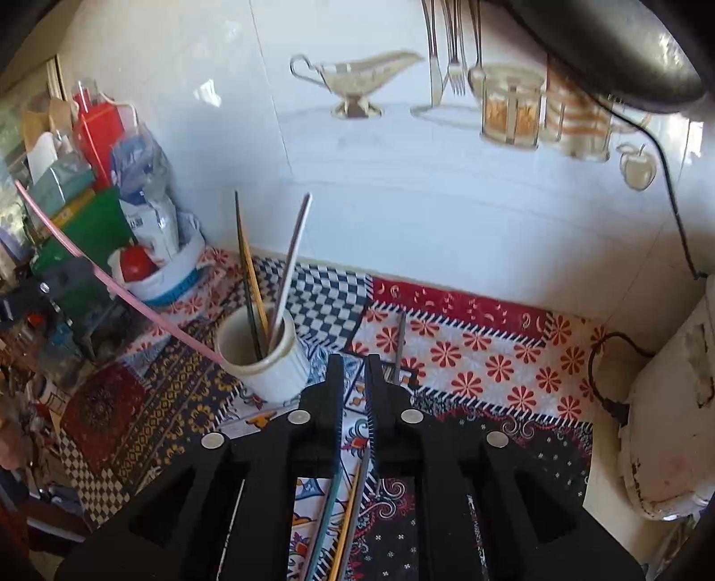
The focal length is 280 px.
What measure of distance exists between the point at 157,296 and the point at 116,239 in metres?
0.200

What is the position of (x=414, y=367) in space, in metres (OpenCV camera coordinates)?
(0.079, 0.088, 0.324)

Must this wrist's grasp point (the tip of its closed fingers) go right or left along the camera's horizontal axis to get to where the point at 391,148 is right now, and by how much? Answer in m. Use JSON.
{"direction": "right", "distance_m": 0.040}

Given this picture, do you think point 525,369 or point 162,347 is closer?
point 525,369

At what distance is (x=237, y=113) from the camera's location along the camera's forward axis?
0.274 meters

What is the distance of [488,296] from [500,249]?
0.076 meters

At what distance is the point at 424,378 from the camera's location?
1.021ft

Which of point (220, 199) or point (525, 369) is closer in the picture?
point (525, 369)

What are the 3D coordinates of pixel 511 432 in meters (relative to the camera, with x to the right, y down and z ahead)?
(0.181, 0.153, 0.242)

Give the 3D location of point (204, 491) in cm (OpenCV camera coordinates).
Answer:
(-3.5, 4.8, 4.8)

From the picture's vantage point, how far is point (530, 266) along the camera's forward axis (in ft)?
0.865

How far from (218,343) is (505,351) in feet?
1.144

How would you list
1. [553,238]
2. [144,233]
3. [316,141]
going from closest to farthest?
[553,238] < [316,141] < [144,233]

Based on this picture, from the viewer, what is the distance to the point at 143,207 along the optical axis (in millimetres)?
318

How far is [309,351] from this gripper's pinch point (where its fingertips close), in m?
0.243

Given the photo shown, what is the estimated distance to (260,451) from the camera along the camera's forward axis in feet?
0.212

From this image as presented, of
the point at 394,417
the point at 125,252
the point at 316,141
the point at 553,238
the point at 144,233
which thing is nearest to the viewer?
the point at 394,417

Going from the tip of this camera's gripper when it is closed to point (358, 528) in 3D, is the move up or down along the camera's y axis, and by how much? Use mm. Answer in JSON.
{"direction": "down", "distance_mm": 197}

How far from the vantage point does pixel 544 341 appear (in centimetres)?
29.0

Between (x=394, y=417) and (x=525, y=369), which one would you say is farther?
(x=525, y=369)

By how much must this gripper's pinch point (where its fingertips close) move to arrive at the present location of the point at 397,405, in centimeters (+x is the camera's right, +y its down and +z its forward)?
(1.5, 0.0, -4.3)

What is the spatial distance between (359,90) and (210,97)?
0.214 m

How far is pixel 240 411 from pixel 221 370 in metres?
0.078

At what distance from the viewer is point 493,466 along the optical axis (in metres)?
0.055

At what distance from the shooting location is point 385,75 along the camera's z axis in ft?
0.620

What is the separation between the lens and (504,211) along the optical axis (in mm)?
238

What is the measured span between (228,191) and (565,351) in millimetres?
547
